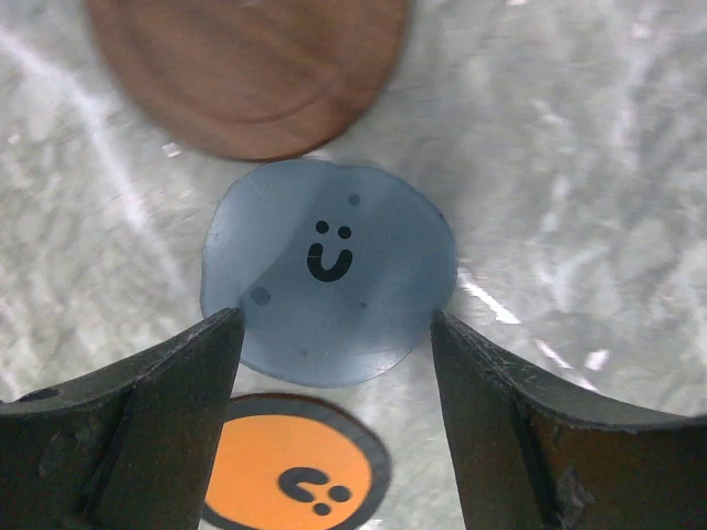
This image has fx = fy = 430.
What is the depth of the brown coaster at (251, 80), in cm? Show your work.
Actual span ≈ 7.6 cm
Edge pixels: (120, 80), (386, 80)
Apparent span = 386 − 120 = 266 px
Depth = focal length × actual span ÷ apparent span = 430 × 7.6 ÷ 266 = 12.3 cm
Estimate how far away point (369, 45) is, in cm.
11.7
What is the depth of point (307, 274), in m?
0.14
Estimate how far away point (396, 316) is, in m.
0.14
